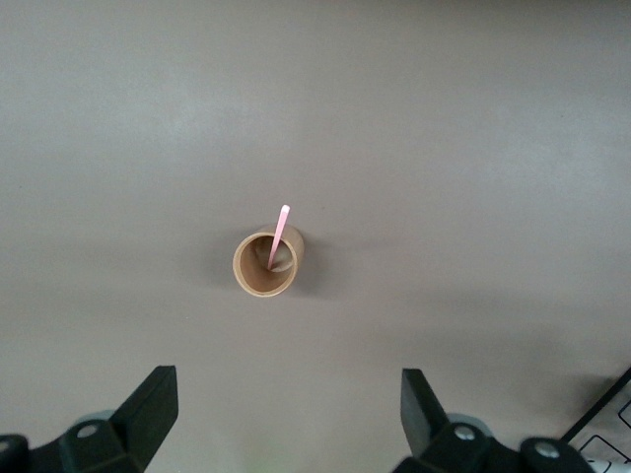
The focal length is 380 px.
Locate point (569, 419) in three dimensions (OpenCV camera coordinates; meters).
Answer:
(0.415, 0.300, 0.624)

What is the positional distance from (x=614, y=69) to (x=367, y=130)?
0.361 metres

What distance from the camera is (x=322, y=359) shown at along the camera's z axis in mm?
620

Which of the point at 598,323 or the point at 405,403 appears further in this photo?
the point at 598,323

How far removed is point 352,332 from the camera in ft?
2.008

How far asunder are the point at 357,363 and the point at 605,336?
39.6 centimetres

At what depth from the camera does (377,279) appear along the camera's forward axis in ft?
1.960

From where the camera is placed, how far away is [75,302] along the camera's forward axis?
0.620m

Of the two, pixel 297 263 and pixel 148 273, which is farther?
pixel 148 273

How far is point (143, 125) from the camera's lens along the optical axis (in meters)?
0.574

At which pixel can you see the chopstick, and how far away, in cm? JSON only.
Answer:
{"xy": [283, 218], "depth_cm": 39.7}

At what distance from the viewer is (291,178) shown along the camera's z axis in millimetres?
578

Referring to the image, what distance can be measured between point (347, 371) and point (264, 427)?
6.82 inches

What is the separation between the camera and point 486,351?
0.610 m

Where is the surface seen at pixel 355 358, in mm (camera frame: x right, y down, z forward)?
(61, 195, 619)

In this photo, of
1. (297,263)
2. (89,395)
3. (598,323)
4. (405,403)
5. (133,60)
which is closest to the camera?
(405,403)

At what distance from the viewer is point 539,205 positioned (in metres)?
0.572

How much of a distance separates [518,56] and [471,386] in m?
0.511

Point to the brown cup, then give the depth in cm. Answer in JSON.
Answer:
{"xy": [264, 264], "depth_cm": 57.7}
